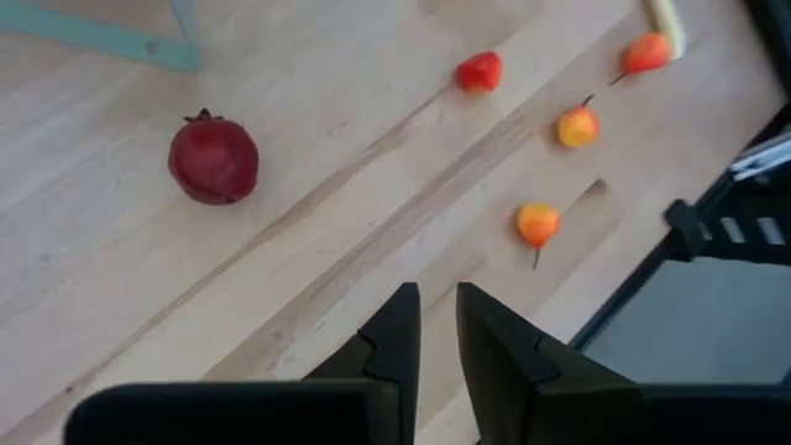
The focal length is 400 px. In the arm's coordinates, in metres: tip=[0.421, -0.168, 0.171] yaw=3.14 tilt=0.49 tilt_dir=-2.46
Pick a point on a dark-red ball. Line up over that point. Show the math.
Dark-red ball: pixel (213, 157)
Where the gripper would land: (313, 244)
Offset right in the image ≈ -0.060 m
Offset up in the image ≈ 0.052 m
Image right, in the arm's axes = (cos(yaw), sin(yaw)) = (cos(3.14), sin(3.14)) = (-1.000, 0.002)
Image up, in the arm's axes = (-sin(yaw), cos(yaw)) = (-0.002, -1.000)
Move = offset right × image right + offset up × image up = -0.060 × (-1.000, 0.002) + 0.052 × (-0.002, -1.000) = (0.060, -0.052) m
New position = tip + move = (0.421, -0.168) + (0.060, -0.052) = (0.481, -0.220) m
Distance to move = √(0.060² + (-0.052)²) = 0.079 m
Lined up to begin with (within 0.02 m)? 0.079 ≥ 0.02, so no
